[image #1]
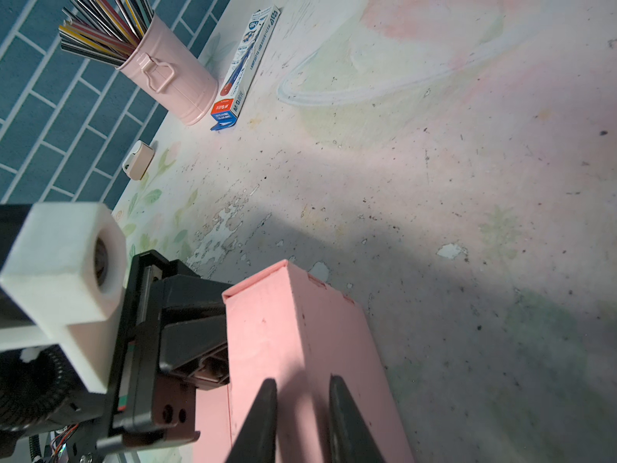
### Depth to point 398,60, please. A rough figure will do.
11 inches

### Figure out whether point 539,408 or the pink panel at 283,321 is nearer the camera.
The pink panel at 283,321

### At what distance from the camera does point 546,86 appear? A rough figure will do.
8 inches

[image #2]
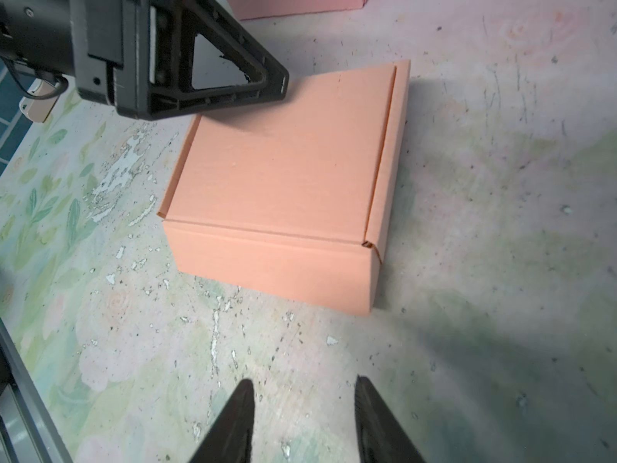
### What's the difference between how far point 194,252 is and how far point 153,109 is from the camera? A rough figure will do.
2 inches

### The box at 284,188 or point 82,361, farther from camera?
Point 82,361

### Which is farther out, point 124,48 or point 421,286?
Point 421,286

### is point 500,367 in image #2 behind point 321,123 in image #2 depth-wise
No

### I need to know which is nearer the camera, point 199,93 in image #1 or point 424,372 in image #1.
Point 424,372 in image #1

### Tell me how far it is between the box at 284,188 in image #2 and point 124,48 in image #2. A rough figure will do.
4 inches

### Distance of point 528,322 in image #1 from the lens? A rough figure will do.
6 inches

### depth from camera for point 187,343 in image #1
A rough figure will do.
5 inches

